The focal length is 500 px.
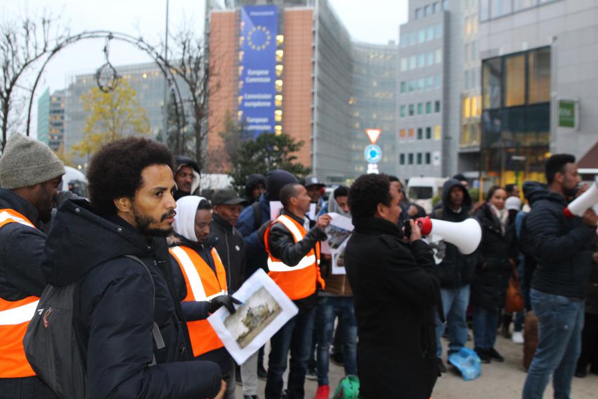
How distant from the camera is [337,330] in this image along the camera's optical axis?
19.9 feet

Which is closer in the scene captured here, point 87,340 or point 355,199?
point 87,340

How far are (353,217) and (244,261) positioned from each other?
1540mm

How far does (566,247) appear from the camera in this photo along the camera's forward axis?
3744 millimetres

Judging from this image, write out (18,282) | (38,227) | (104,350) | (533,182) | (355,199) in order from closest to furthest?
1. (104,350)
2. (18,282)
3. (38,227)
4. (355,199)
5. (533,182)

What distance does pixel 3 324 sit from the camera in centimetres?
235

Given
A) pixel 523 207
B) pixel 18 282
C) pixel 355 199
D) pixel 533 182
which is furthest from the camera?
pixel 523 207

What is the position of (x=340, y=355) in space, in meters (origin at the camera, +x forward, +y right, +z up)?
(6.20, 0.51, -1.92)

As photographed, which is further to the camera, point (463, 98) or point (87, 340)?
point (463, 98)

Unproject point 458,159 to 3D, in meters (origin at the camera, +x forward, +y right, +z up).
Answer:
(53.94, 17.05, 4.31)

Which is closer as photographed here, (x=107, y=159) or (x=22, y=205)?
(x=107, y=159)

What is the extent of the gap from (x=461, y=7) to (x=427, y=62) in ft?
27.8

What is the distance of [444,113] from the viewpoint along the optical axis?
2768 inches

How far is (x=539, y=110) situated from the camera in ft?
87.9

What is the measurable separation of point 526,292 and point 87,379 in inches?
247

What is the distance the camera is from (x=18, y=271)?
225cm

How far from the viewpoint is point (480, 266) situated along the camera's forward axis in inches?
249

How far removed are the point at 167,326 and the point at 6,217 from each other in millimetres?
1218

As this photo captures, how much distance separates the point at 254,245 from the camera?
17.6 ft

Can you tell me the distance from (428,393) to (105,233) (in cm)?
227

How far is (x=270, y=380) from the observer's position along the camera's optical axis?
463 centimetres

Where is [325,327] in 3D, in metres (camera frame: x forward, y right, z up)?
(5.00, 0.27, -1.27)

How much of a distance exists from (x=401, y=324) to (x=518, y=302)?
4.39 meters
